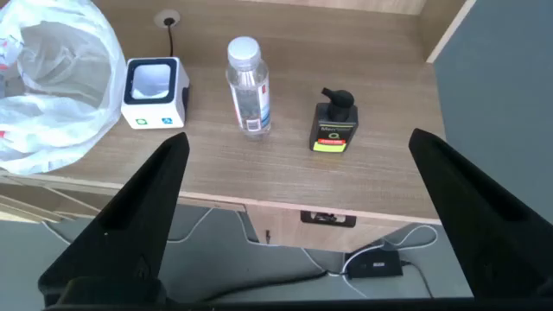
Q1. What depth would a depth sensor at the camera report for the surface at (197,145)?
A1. 486 mm.

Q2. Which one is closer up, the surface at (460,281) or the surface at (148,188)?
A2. The surface at (148,188).

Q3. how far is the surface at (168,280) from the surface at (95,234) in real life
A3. 1160 mm.

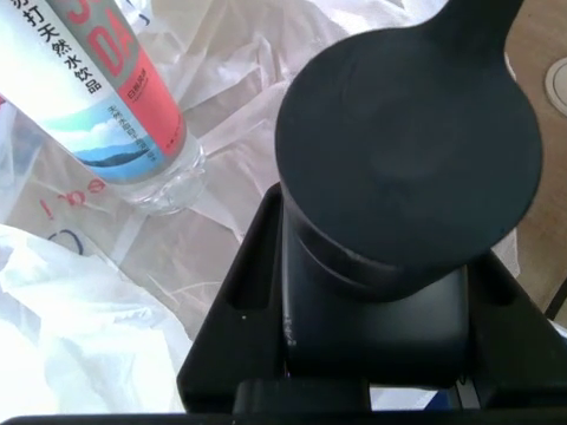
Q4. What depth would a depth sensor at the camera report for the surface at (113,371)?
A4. 147 mm.

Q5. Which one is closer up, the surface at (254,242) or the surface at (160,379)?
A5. The surface at (254,242).

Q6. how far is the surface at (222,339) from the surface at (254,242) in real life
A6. 28 mm.

